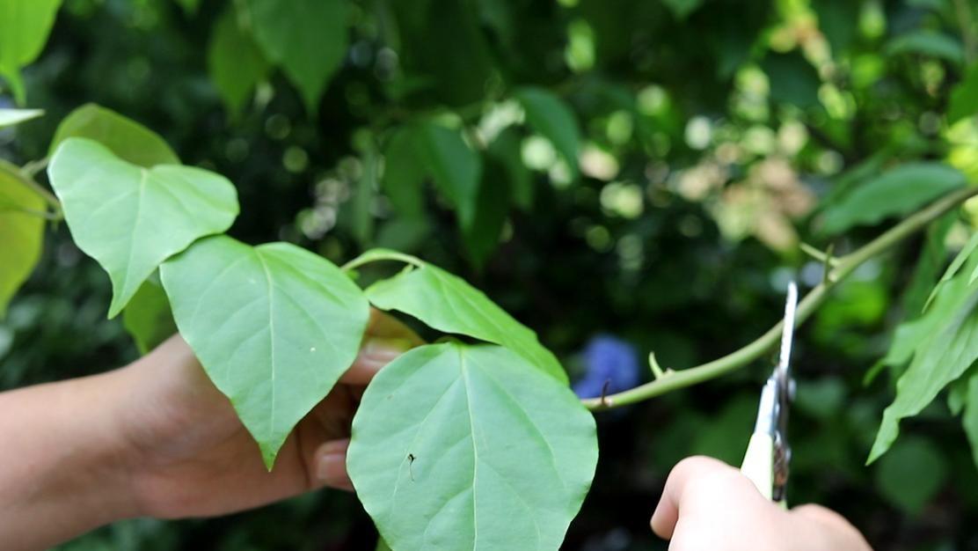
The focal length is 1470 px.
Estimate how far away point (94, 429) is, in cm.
72.0
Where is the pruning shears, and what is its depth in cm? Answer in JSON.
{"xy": [774, 419], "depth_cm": 59.5}
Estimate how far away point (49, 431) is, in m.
0.717
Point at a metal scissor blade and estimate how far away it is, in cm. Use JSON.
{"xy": [787, 329], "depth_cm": 61.3}
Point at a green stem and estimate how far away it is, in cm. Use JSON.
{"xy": [381, 257], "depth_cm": 64.3}
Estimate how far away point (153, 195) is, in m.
0.601
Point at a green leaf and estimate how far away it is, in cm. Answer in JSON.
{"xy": [267, 328], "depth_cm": 56.8}
